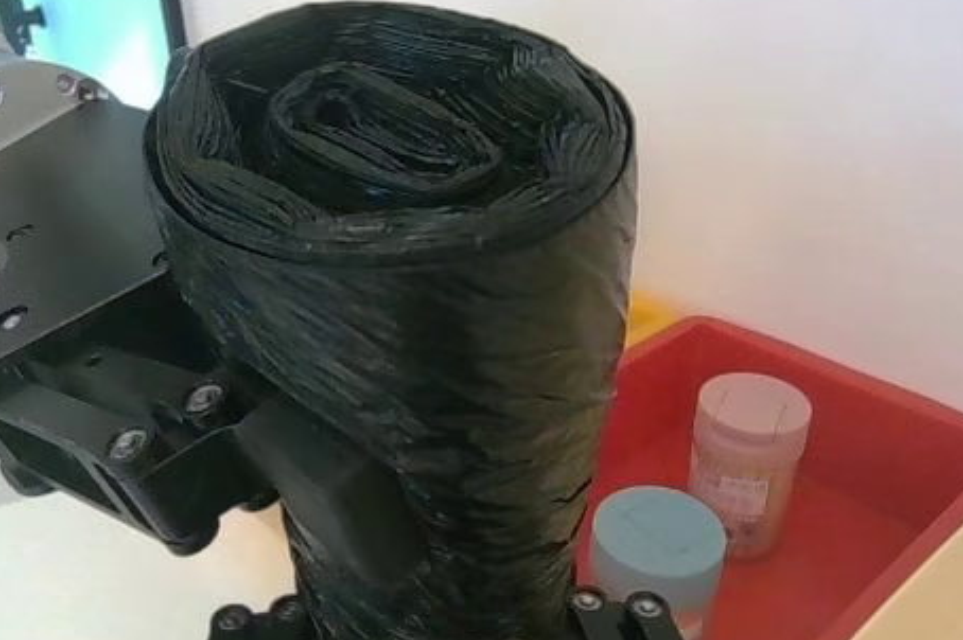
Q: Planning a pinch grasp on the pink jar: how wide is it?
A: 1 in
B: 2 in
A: B
